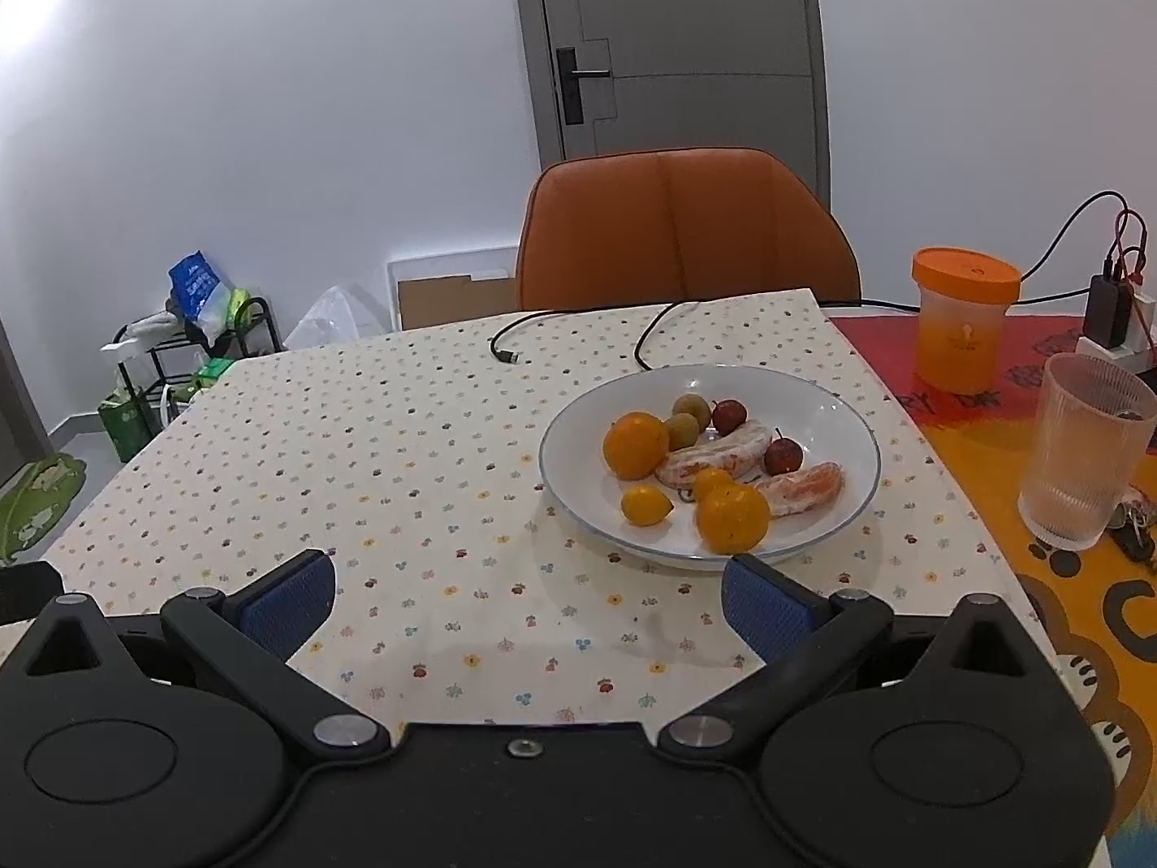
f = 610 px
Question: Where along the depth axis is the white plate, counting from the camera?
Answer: 38.0 centimetres, roughly.

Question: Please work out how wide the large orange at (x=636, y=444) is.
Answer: Just about 4.3 centimetres.

